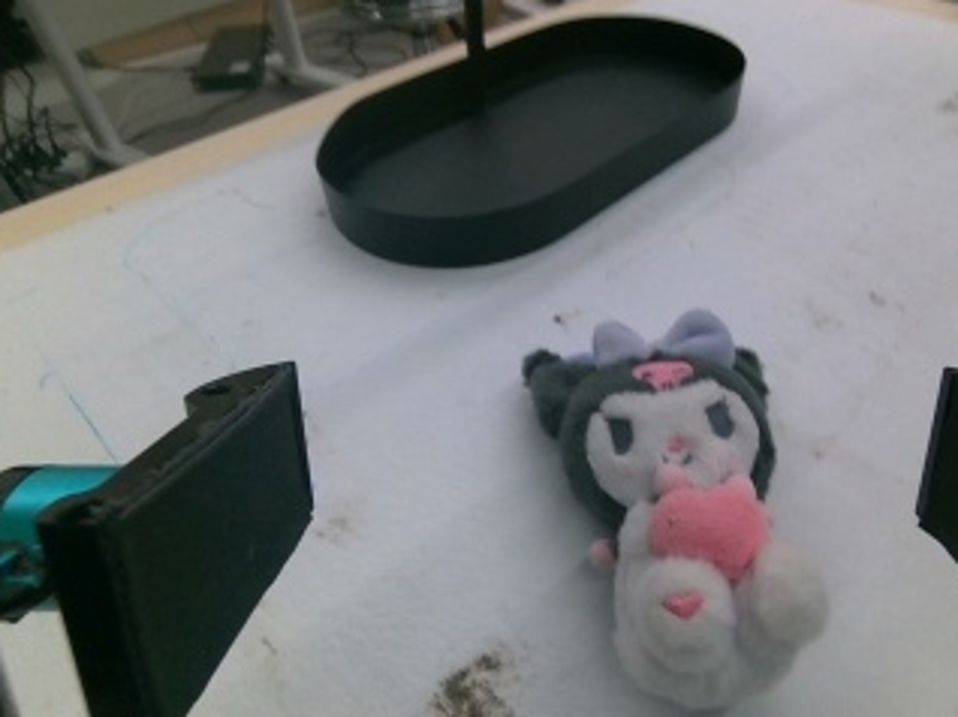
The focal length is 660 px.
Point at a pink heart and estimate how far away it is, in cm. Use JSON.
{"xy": [709, 525], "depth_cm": 15.8}
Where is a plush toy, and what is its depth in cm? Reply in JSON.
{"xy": [649, 408], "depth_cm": 18.9}
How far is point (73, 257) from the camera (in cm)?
33.3
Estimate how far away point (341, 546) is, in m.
0.217
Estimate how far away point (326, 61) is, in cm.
209.6
